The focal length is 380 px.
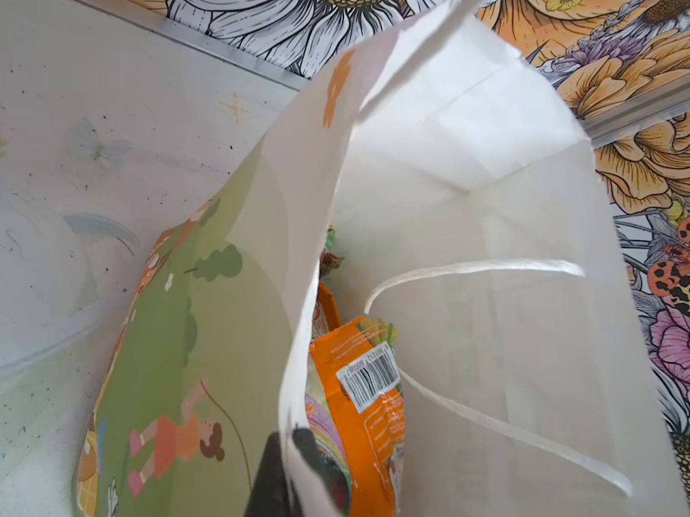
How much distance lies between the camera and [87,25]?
0.29 metres

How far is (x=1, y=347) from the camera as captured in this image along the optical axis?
215 millimetres

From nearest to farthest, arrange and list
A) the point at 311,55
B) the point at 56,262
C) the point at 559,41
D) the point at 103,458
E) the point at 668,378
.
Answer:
the point at 103,458, the point at 56,262, the point at 311,55, the point at 559,41, the point at 668,378

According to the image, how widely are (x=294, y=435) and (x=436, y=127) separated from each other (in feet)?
0.47

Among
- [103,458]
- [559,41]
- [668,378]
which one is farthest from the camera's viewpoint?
[668,378]

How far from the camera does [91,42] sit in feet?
0.96

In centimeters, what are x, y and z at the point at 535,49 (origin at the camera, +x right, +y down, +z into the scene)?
(24.4, -25.8, 53.0)

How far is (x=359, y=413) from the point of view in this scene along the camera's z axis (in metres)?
0.17

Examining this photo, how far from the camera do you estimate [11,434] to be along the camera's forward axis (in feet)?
0.69

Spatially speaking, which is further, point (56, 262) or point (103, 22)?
point (103, 22)

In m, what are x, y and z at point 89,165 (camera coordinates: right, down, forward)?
(-0.201, -0.068, 0.272)

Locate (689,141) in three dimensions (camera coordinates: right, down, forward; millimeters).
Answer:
(527, -174, 672)

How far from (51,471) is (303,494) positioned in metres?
0.24

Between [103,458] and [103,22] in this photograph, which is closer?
[103,458]

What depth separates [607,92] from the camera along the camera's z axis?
0.66 meters

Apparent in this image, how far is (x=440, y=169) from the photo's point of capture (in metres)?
0.20

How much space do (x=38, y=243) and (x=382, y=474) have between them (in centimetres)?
25.5

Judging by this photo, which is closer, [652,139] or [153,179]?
[153,179]

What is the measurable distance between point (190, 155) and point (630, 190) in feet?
2.40

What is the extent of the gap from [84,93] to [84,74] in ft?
0.06

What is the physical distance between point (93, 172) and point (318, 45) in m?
0.30

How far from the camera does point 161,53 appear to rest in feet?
1.11

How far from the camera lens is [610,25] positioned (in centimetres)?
51.3
